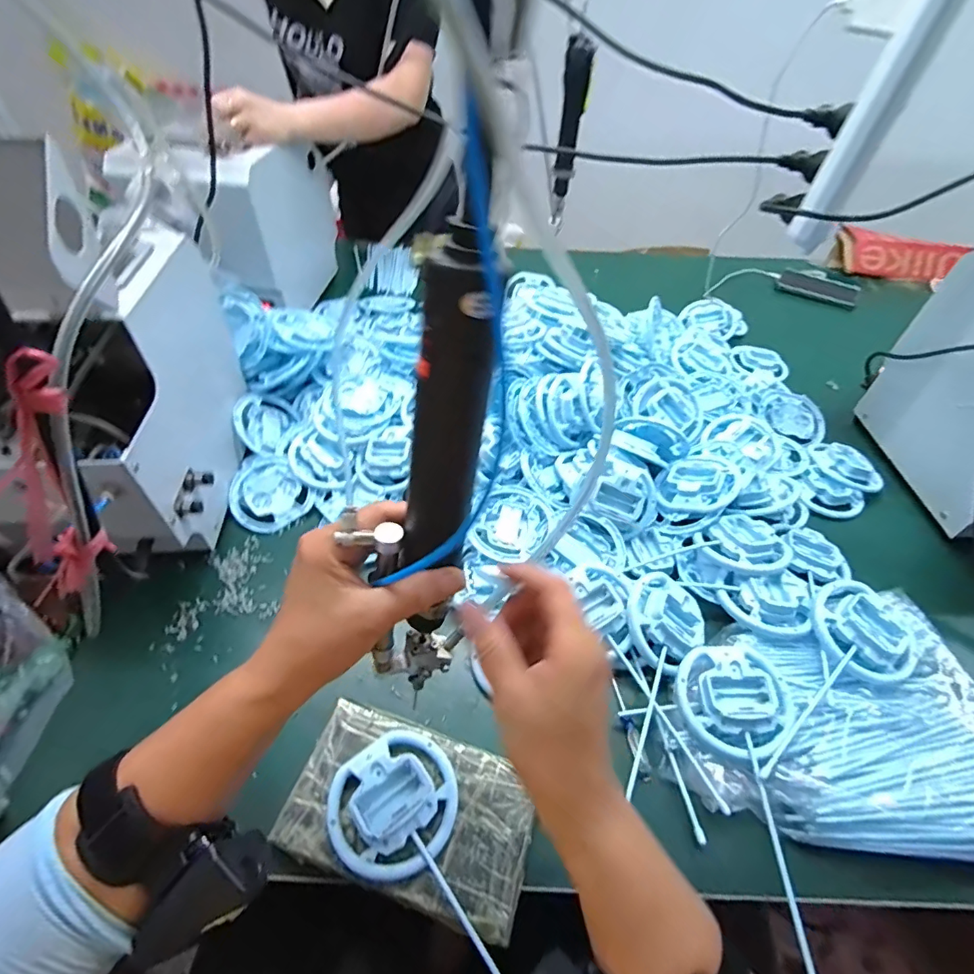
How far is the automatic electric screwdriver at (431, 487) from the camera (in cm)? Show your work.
Edge pixels: (485, 228), (404, 671)
Real size across the view ≈ 24.9 cm
Size in pixels = √((485 − 404)² + (671 − 228)²) = 450 px
Focal length ≈ 500 px
Distance from the camera = focal length × real size / size in pixels = 500 × 24.9 / 450 = 27.7 cm
